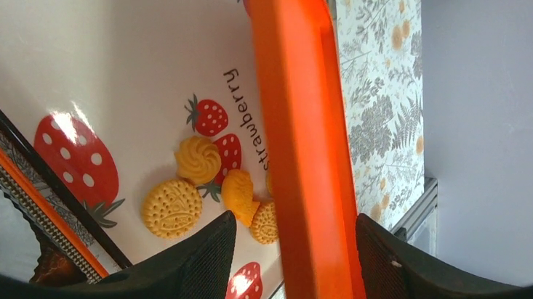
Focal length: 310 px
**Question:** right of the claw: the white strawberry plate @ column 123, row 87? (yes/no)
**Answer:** no

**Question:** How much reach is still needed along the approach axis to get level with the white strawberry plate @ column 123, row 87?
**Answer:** 11 cm

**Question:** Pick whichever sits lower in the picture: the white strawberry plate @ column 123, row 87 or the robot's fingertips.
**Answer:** the robot's fingertips

